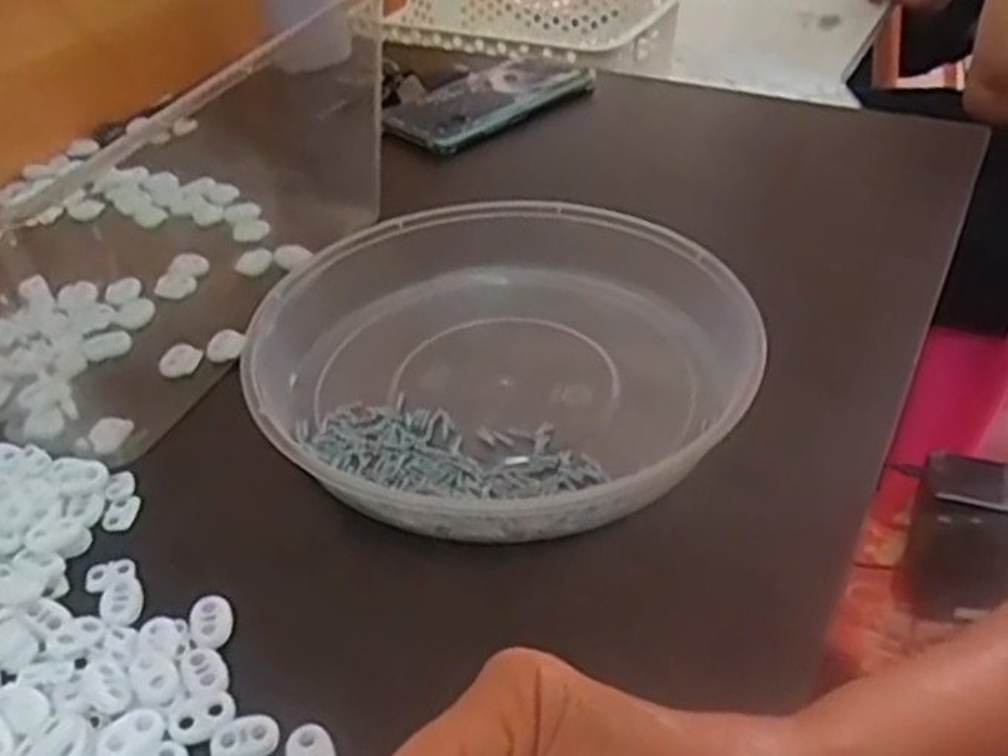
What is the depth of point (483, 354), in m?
0.439
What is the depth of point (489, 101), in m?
0.728
